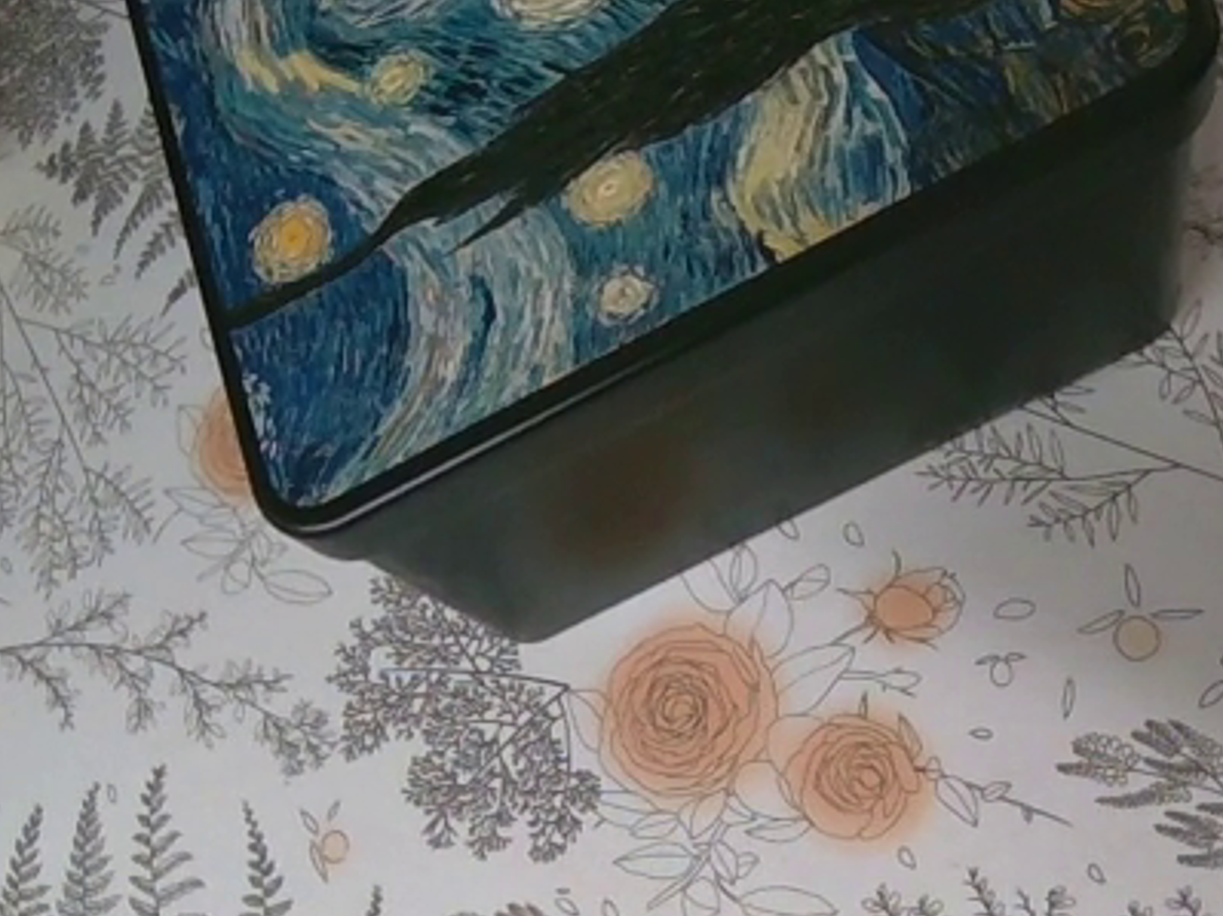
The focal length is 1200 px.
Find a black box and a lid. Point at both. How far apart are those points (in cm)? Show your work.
Black box: at (623, 219), depth: about 20.2 cm
Lid: at (488, 133), depth: about 21.4 cm
Offset in the image plane: about 3.3 cm
Depth offset = 21.4 - 20.2 = 1.2 cm
Straight-line distance = sqrt(offset in the image plane^2 + depth offset^2) = sqrt(3.3^2 + 1.2^2) = 3.5 cm
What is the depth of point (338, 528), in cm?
20.3
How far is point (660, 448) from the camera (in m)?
0.220
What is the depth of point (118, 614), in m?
0.316
